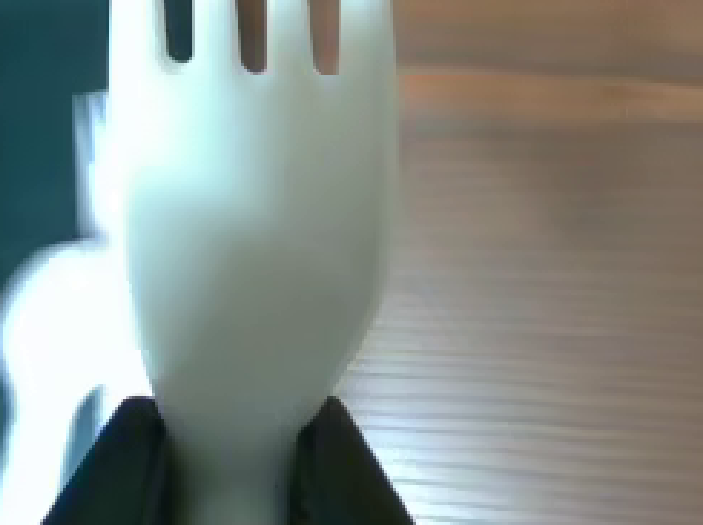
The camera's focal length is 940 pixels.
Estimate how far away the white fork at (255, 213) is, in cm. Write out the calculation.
Actual span ≈ 2.5 cm
Edges: (127, 213), (391, 213)
Span in the image = 391 − 127 = 264 px
Depth = focal length × actual span ÷ span in the image = 940 × 2.5 ÷ 264 = 8.9 cm
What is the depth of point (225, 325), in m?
0.087
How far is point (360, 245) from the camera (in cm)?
8.8
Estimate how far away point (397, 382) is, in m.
0.289
